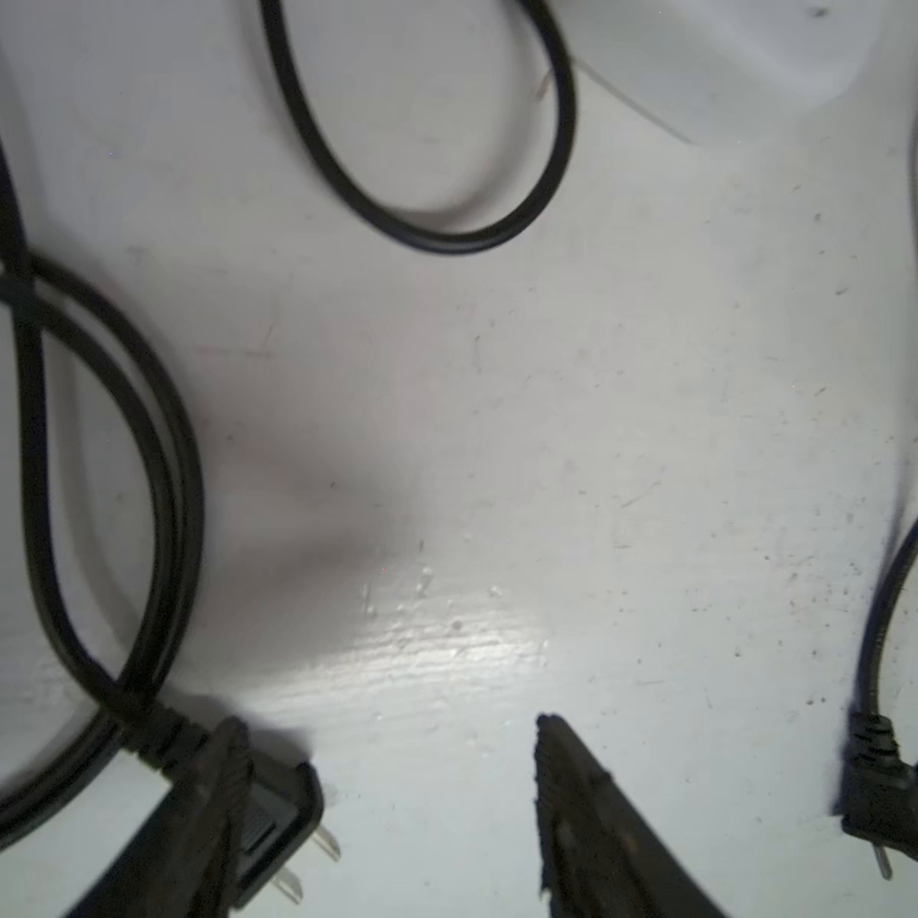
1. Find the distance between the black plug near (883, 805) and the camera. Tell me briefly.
Maybe 18.4 cm.
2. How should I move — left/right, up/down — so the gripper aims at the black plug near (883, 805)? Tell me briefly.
17.7 cm to the right and 10.2 cm down, roughly.
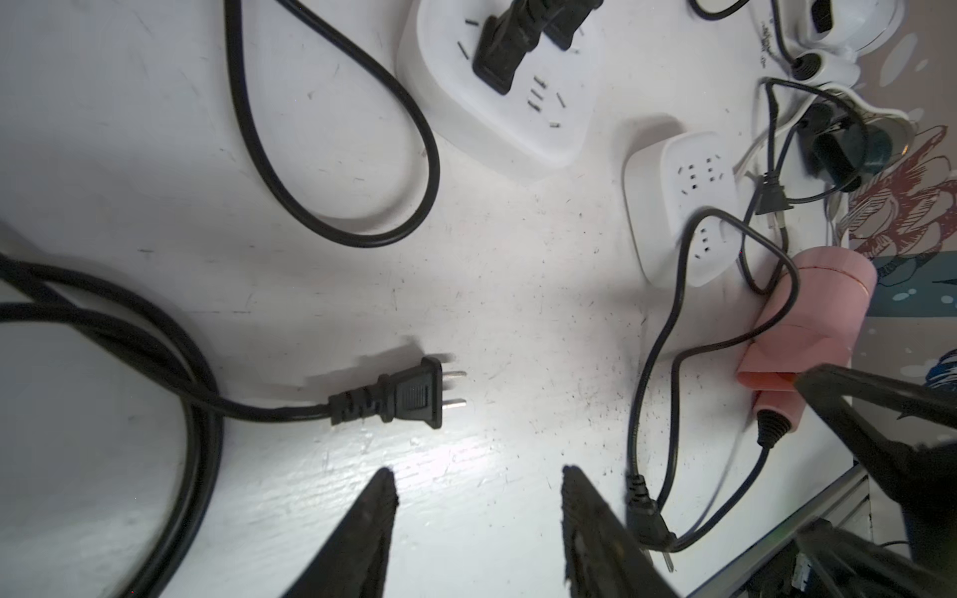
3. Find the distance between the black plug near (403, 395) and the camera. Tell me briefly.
Maybe 14.0 cm.
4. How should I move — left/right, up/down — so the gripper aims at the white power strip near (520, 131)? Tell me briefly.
2.0 cm to the right and 8.0 cm up, roughly.
